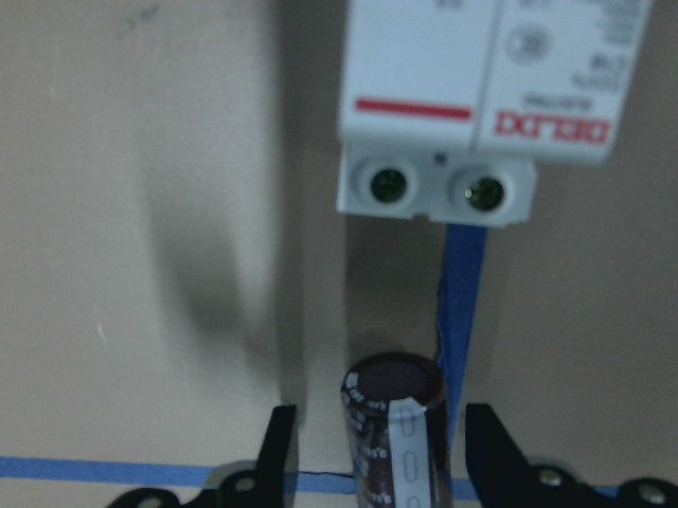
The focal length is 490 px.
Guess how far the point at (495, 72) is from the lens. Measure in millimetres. 60mm
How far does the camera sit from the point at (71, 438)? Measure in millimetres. 169mm
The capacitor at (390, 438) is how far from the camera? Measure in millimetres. 129mm
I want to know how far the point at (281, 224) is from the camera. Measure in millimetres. 138mm
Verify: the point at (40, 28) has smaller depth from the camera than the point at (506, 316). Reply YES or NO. YES
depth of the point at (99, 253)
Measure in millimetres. 143mm
